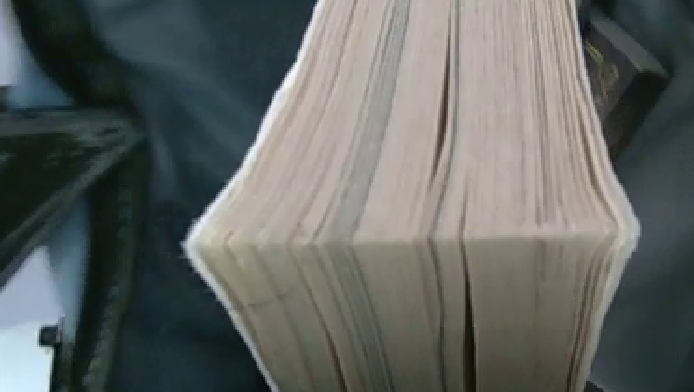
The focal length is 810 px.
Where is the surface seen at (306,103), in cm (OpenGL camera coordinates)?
(-0.3, 0.8, -7.5)

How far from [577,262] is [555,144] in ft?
0.04

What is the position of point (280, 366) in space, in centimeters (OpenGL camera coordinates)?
(-0.5, -1.5, -7.1)

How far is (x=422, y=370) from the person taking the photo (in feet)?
0.23

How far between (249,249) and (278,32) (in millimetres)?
204

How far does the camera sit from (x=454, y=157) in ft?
0.23

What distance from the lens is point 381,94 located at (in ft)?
0.24

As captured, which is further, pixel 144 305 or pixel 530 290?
pixel 144 305

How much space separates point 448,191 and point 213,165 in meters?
0.22

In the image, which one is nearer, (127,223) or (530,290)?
(530,290)

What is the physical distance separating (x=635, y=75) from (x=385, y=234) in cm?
27.1

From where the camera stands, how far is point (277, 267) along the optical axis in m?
0.07

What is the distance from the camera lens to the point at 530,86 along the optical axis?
0.240ft

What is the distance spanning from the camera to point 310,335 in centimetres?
6.9

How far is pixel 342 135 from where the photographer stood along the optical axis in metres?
0.07

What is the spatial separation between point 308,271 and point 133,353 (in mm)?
246

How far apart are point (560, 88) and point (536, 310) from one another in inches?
0.83

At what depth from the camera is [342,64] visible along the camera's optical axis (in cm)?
7.8

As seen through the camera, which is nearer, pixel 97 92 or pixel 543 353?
pixel 543 353

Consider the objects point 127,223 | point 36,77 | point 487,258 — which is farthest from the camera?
point 127,223

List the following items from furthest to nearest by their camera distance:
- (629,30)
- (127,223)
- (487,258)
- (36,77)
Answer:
1. (629,30)
2. (127,223)
3. (36,77)
4. (487,258)

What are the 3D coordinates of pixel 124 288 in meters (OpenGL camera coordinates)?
(-0.071, -0.030, -0.279)

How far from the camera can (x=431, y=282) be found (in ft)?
0.21
